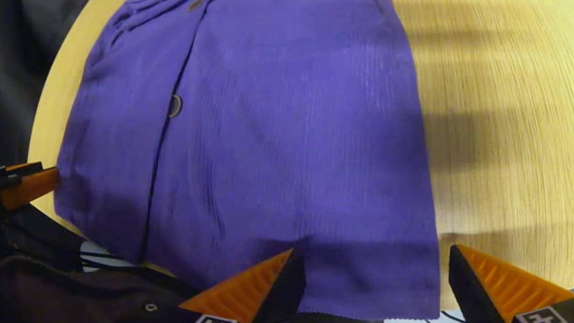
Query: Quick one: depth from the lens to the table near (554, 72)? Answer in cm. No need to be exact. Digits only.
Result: 12
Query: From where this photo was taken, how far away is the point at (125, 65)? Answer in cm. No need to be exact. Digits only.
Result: 25
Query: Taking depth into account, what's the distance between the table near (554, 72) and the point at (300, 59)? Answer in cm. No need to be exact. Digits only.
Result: 17
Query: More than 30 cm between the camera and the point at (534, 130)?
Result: No
